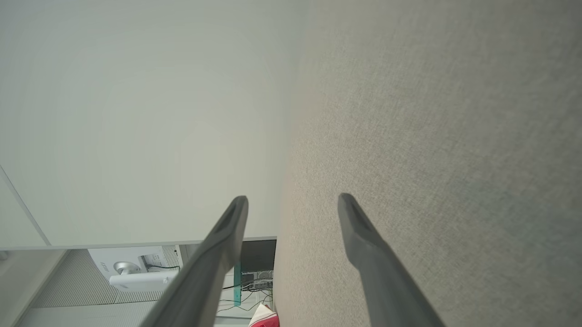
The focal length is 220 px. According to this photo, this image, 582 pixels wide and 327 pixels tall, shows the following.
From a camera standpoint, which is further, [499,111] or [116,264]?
[116,264]

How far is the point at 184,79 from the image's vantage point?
0.566 m

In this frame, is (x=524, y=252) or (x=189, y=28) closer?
(x=524, y=252)

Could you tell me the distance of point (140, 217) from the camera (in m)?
0.822

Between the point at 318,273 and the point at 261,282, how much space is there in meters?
1.387

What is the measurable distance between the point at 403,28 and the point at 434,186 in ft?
0.344

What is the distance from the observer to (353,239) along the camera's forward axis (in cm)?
8.3

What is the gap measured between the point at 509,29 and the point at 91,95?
2.601ft

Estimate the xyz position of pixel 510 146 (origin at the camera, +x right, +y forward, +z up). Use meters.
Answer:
(0.092, 0.090, 0.015)

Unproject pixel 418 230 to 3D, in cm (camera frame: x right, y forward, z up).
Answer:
(7.8, 13.6, -3.0)

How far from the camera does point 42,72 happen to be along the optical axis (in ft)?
1.696

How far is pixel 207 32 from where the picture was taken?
0.514 metres

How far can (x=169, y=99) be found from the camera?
59.2cm

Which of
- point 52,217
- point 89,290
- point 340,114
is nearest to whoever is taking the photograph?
point 340,114

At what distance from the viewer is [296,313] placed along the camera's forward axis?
380 mm

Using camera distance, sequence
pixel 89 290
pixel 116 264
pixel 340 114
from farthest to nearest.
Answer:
pixel 89 290 > pixel 116 264 > pixel 340 114

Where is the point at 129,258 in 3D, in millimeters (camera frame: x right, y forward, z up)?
(-819, 1118, -390)

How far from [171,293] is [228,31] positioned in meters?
0.606

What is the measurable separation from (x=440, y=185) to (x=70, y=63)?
0.787 m

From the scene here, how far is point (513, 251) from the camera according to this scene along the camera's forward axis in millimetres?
91

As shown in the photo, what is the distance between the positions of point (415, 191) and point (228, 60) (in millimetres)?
568

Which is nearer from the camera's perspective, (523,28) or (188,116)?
(523,28)

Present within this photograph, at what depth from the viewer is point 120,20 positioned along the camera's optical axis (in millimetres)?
479
